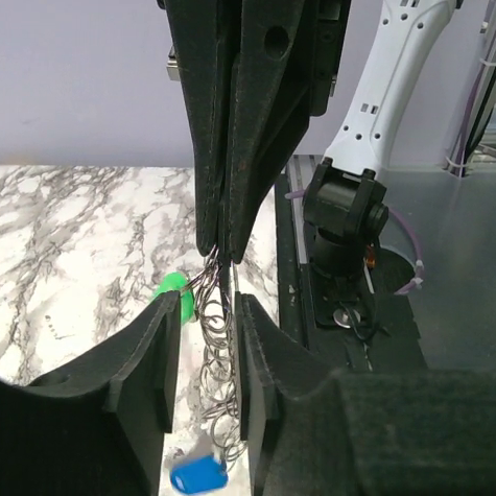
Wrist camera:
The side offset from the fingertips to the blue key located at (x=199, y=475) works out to 0.6 inches left.
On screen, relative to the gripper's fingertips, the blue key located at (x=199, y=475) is lower.
